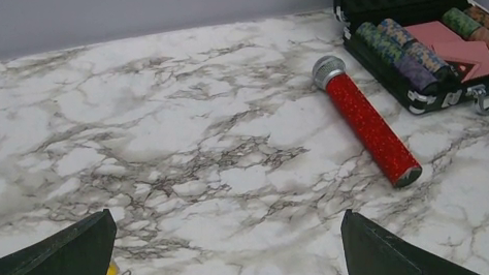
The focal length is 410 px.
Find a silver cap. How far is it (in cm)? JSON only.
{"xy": [329, 66], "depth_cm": 58.7}
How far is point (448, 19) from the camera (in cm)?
72.5
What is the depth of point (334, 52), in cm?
69.2
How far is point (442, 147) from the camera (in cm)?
55.6
